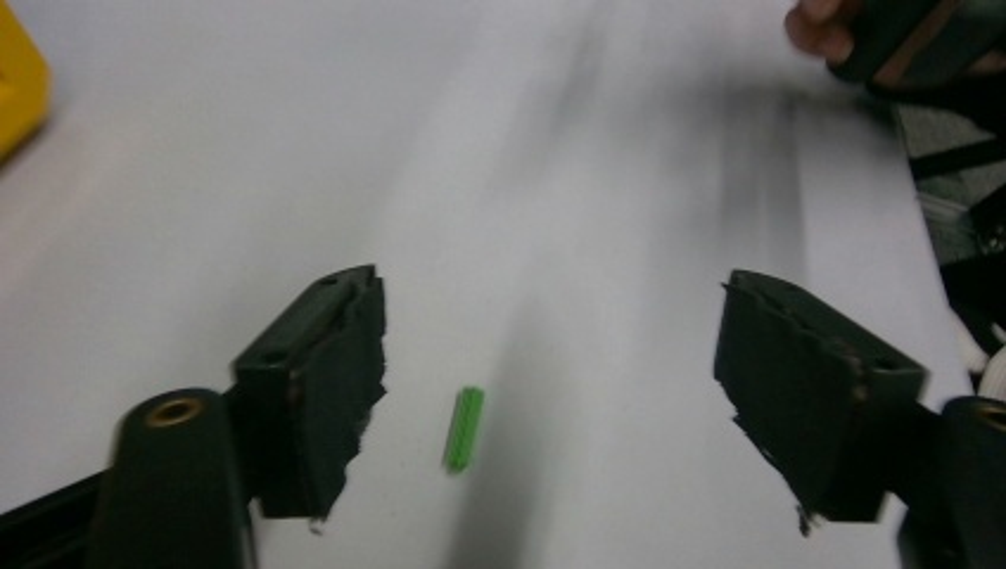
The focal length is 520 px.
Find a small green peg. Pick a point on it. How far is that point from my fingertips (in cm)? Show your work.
Where the fingertips would meet: pixel (549, 314), depth ≈ 11.2 cm
Small green peg: pixel (463, 427), depth ≈ 15.6 cm
Ahead = object depth - fingertip depth = 15.6 - 11.2 = 4.4 cm
Right of the fingertips ≈ -2.2 cm
Down from the fingertips ≈ 3.7 cm
Distance = √(ahead² + right² + down²) = √(4.4² + (-2.2)² + 3.7²) = 6.2 cm
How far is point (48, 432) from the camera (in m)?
0.14
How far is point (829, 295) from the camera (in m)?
0.21
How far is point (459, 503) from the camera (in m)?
0.15
